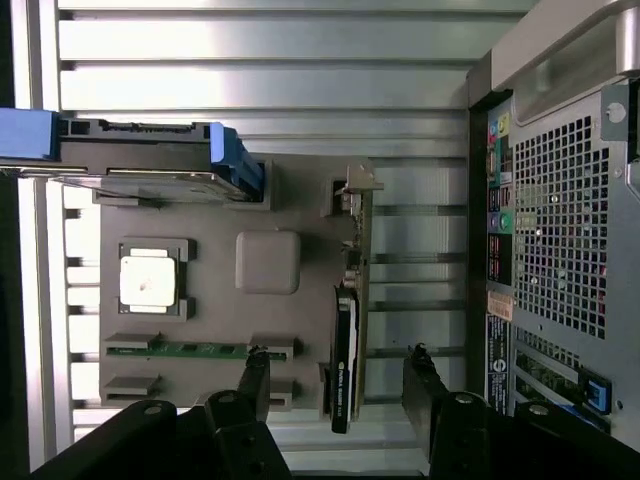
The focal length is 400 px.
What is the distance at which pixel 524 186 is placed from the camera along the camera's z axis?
25.7cm

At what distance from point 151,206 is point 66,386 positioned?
0.171 m

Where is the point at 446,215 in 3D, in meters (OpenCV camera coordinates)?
(0.106, -0.024, 0.327)

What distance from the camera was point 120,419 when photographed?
90 mm

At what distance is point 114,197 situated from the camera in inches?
10.90

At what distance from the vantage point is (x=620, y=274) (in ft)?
0.577

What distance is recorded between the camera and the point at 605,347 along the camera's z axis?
18.6 centimetres

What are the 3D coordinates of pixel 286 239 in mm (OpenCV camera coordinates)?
(-15, -2, 179)

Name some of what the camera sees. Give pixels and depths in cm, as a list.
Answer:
- slotted aluminium table (261, 60): 32.0 cm
- grey moulded parts holder (205, 230): 31.6 cm

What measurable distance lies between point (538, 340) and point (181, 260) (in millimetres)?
260

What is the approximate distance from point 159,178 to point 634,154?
21.0 centimetres

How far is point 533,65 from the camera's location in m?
0.223

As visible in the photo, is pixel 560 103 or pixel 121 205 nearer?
pixel 560 103

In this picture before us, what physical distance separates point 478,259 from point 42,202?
1.173ft

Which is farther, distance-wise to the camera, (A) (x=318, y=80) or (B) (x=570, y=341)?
(A) (x=318, y=80)

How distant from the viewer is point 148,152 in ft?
0.546

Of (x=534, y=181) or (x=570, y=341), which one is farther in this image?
(x=534, y=181)

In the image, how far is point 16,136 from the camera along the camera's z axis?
0.526 ft
